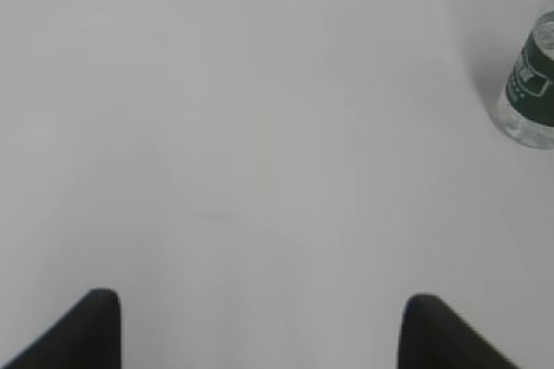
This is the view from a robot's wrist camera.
Sideways, where's the green label at [553, 93] compared to the fingertips? (Unit: cm)

Right by 17.6cm

How deep is the green label at [553, 93] relative to the fingertips, in the gripper's pointing direction? (Unit: cm)

28.0cm

